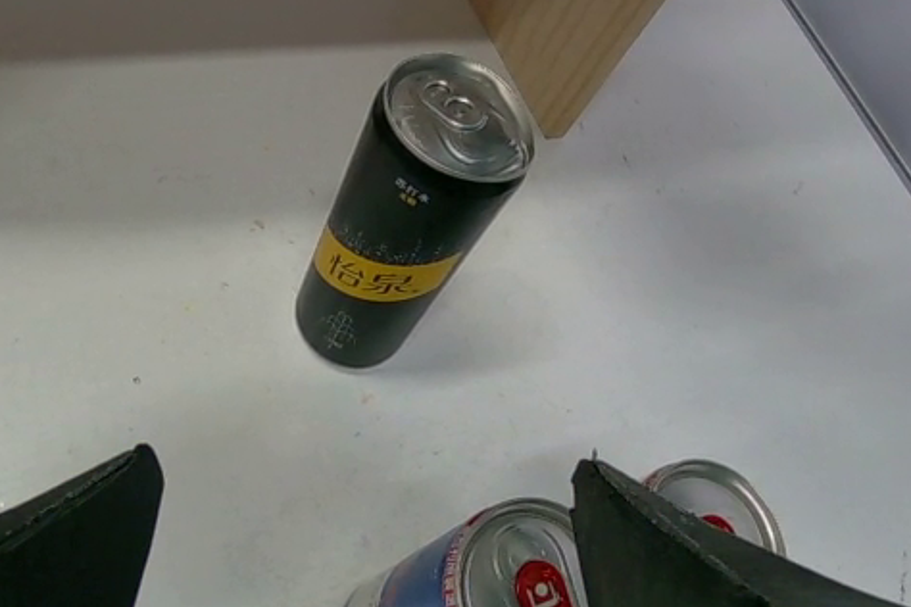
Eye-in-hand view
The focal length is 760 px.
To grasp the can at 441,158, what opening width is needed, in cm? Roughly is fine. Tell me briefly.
Somewhere near 5 centimetres.
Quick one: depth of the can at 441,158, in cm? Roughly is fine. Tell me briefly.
The camera is 24 centimetres from the can at 441,158.
